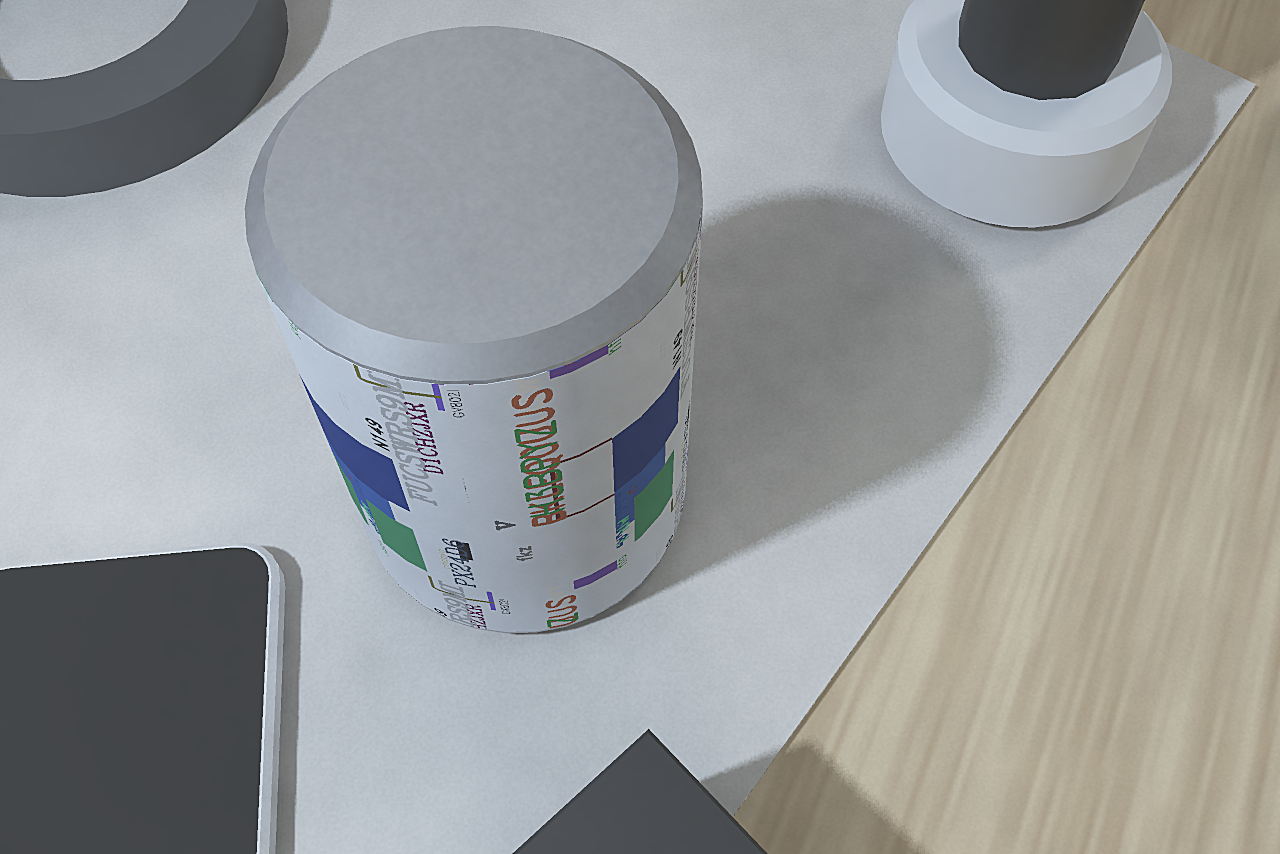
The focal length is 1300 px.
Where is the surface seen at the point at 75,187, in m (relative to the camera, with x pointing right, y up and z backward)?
(-0.150, 0.064, -0.345)

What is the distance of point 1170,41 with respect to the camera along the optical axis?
1.243 ft

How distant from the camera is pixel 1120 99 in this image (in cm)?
31.7

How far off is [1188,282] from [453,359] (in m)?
0.224

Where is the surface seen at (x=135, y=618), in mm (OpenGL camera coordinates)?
(-108, -41, -278)

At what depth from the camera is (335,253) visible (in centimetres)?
19.9

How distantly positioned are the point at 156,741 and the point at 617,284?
5.71 inches

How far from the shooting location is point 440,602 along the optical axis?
0.274 m

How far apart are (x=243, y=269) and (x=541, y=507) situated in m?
0.145

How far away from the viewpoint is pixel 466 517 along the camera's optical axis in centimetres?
23.2

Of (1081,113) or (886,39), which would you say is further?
(886,39)

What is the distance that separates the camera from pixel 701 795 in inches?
8.55

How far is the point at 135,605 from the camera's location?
0.916ft

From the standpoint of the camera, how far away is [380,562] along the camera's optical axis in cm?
29.3

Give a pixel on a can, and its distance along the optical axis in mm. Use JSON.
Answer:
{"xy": [492, 313], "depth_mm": 193}

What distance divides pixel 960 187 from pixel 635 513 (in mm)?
137

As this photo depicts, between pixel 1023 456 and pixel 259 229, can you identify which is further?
pixel 1023 456

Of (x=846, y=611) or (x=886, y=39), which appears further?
(x=886, y=39)
